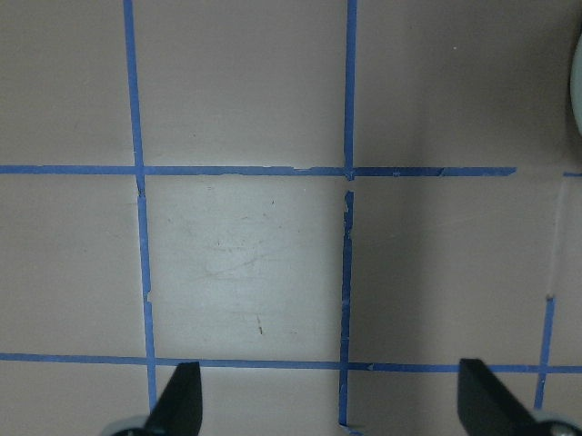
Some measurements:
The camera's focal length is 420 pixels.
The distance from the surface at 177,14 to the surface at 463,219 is 38.1 cm.
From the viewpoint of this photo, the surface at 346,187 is 47.0 cm away.
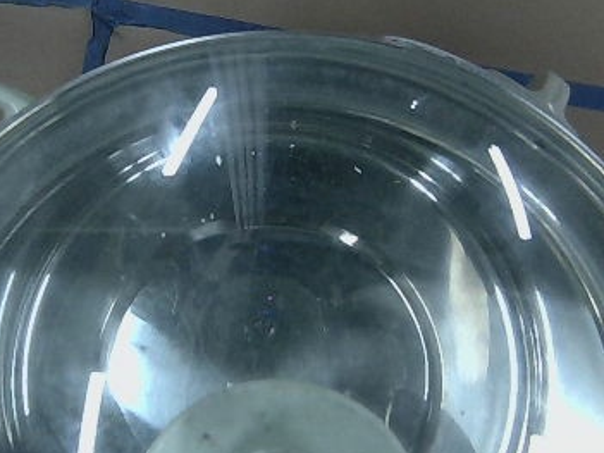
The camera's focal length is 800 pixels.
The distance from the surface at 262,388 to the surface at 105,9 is 21.2 cm.
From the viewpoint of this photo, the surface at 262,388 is 18.2 cm away.
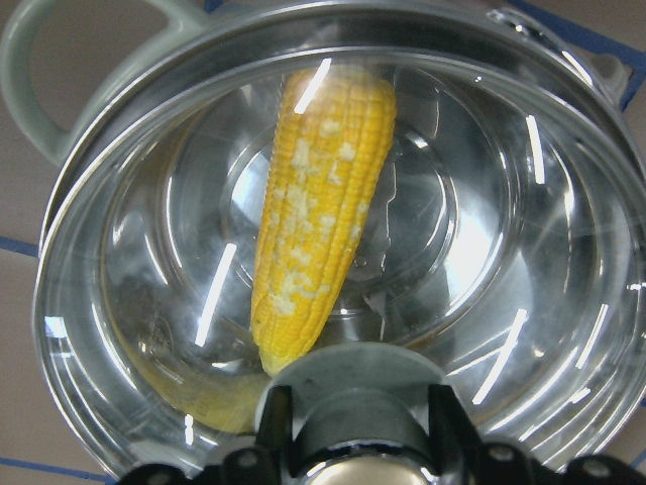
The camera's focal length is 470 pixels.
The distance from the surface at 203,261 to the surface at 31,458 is 29.9 cm.
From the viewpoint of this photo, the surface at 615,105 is 15.9 cm away.
